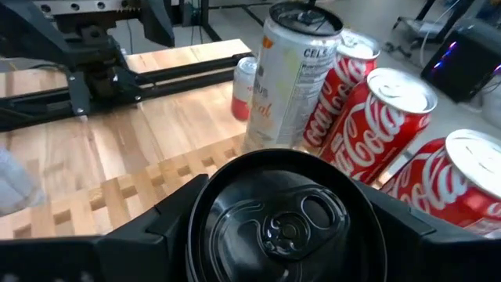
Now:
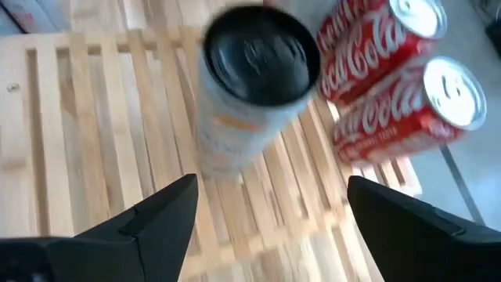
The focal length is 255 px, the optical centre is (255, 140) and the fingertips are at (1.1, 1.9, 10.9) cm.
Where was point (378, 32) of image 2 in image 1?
[373, 120]
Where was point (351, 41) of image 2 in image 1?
[345, 134]
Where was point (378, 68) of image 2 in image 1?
[384, 152]
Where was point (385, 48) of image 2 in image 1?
[386, 132]
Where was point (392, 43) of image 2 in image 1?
[392, 126]
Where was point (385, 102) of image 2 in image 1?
[416, 191]
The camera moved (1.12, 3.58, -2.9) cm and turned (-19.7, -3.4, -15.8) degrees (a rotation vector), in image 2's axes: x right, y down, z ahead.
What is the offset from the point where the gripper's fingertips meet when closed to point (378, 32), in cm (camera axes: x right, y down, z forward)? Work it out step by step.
In image 1: (373, 120)
Lens distortion: small
With the camera's turn undone = (373, 120) rotated by (19.7, 3.4, 15.8) degrees = (415, 65)
Shift in x = 415 - 378 = 37 px
Pixels from centre = 415 - 255 = 160 px
Depth = (focal length * move right - pixels from centre * move ahead) / shift = (255 * 1.12 - 160 * (-2.9)) / 37 = (285.6 - (-464)) / 37 = 749.6 / 37 = 20.3 cm
Right of the camera = (x - centre x) * depth / focal length = (378 - 255) * 20.3 / 255 = 9.8 cm
Down from the camera = (y - centre y) * depth / focal length = (32 - 140) * 20.3 / 255 = -8.6 cm
Offset = (right, down, depth) - fingertips = (9.8, -8.6, 20.3) - (1.1, 1.9, 10.9) = (8.7, -10.5, 9.4) cm
Between the fingers? no
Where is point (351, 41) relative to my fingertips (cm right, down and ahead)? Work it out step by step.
In image 1: (345, 134)
Lens distortion: small
With the camera's turn undone = (345, 134) rotated by (19.7, 3.4, 15.8) degrees = (378, 72)
Shift in y = 72 - 41 = 31 px
Pixels from centre = 72 - 140 = -68 px
Depth = (focal length * move down - pixels from centre * move ahead) / shift = (255 * 3.58 - (-68) * (-2.9)) / 31 = (912.9 - 197.2) / 31 = 715.7 / 31 = 23.1 cm
Right of the camera = (x - centre x) * depth / focal length = (351 - 255) * 23.1 / 255 = 8.7 cm
Down from the camera = (y - centre y) * depth / focal length = (41 - 140) * 23.1 / 255 = -9.0 cm
Offset = (right, down, depth) - fingertips = (8.7, -9.0, 23.1) - (1.1, 1.9, 10.9) = (7.6, -10.9, 12.2) cm
Between the fingers? no
